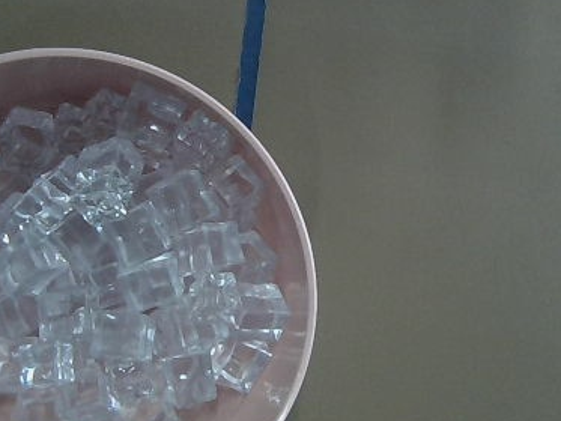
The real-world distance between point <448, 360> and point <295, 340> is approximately 12.0 cm.
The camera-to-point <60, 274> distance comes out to 31.9 cm.
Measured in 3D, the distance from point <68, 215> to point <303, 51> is 14.7 cm.
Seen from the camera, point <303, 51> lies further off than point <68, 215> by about 5.4 cm.
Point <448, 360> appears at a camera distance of 38.2 cm.
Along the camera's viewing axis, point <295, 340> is 30.3 cm out.
